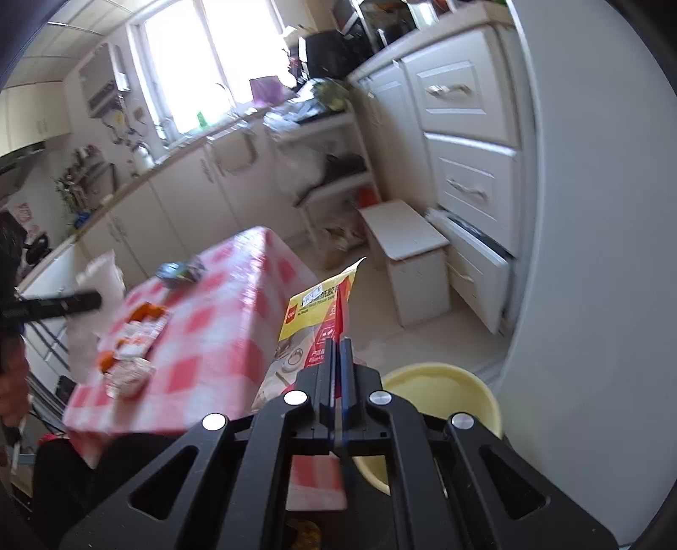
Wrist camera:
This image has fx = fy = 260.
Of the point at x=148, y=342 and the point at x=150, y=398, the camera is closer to the point at x=150, y=398.
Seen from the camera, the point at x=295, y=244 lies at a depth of 140.3 cm.
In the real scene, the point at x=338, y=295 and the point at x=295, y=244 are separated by 128.1 cm, point to point.
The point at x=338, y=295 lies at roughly 16.4 cm from the camera.
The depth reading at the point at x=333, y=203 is 127.2 cm.
